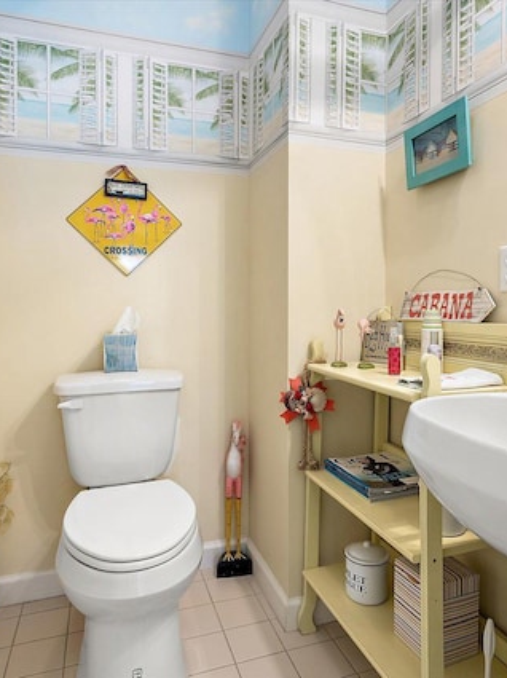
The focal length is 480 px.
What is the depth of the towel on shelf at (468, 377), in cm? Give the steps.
Endpoints: (441, 381), (501, 377)
True size ≈ 14.9 cm
Size in the image = √((501 − 441)² + (381 − 377)²) = 60 px
Depth = focal length × true size / size in the image = 480 × 14.9 / 60 = 119.2 cm
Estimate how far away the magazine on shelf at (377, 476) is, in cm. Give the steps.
Endpoints: (323, 462), (418, 490)
True size ≈ 31.3 cm
Size in the image = √((418 − 323)² + (490 − 462)²) = 99 px
Depth = focal length × true size / size in the image = 480 × 31.3 / 99 = 151.8 cm
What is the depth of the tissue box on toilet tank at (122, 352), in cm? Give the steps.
Endpoints: (119, 333), (119, 372)
True size ≈ 14.9 cm
Size in the image = 372 − 333 = 39 px
Depth = focal length × true size / size in the image = 480 × 14.9 / 39 = 183.4 cm
